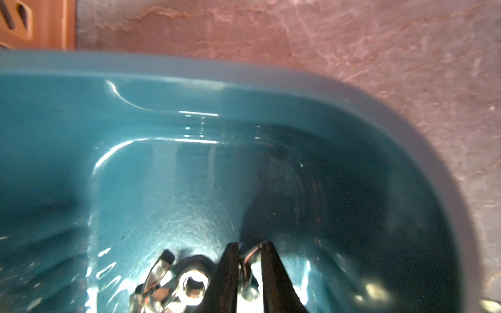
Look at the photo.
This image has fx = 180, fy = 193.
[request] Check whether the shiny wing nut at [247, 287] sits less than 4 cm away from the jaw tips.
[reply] yep
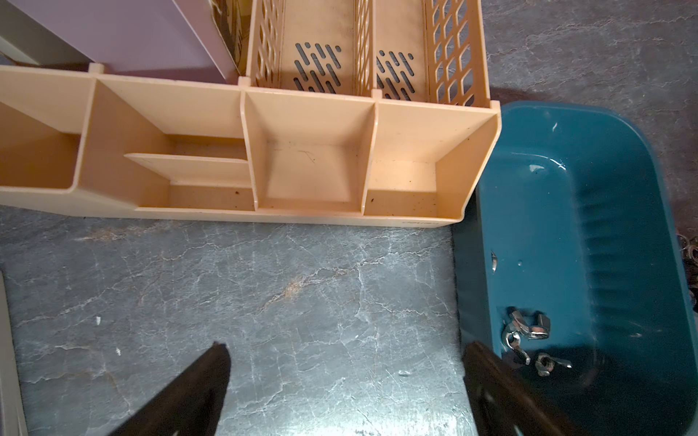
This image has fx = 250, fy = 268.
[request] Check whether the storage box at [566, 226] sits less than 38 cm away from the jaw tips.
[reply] yep
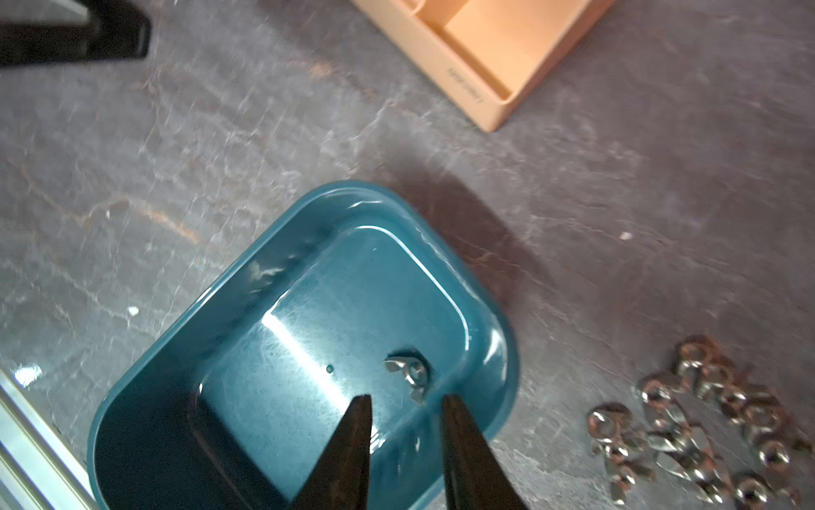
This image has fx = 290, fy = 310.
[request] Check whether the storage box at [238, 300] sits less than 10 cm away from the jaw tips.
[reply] nope
